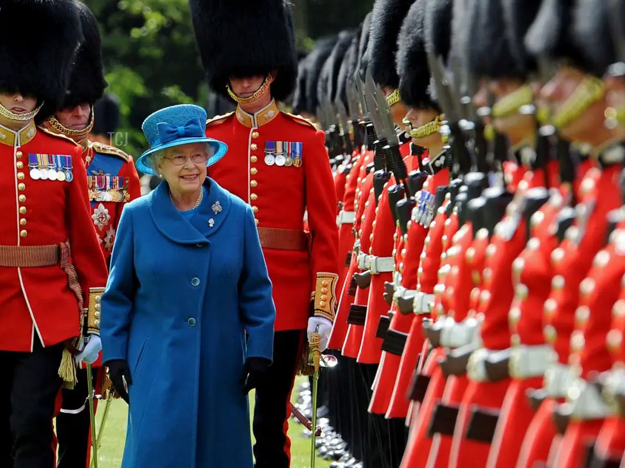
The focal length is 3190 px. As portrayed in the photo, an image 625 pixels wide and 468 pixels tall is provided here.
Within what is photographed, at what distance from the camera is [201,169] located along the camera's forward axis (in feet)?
39.0

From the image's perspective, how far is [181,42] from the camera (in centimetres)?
5451

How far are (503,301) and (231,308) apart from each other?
137 inches

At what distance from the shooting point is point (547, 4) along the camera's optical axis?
814cm

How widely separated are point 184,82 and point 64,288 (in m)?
41.5

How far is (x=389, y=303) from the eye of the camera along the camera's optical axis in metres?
13.0

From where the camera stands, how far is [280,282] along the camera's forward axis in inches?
569

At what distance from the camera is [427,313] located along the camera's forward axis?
10.8 metres

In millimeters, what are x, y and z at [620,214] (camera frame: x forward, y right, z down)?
(7337, 709, -45)

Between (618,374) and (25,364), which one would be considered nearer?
(618,374)

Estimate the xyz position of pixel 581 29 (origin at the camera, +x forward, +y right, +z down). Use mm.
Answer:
(7665, 647, -493)

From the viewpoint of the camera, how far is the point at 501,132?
8.91 metres

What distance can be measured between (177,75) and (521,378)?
4694cm

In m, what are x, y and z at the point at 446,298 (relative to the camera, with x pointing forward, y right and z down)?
(9.32, 0.39, 0.19)

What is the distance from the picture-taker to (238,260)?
11845mm

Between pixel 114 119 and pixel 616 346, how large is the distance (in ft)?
93.3

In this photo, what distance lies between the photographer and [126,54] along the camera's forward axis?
5436 centimetres

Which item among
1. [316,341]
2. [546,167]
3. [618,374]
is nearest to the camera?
[618,374]

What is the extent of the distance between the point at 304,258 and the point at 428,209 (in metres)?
3.35

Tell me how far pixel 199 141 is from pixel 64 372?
1806 millimetres

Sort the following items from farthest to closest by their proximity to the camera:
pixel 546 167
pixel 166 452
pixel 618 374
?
pixel 166 452, pixel 546 167, pixel 618 374

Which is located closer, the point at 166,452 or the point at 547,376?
the point at 547,376
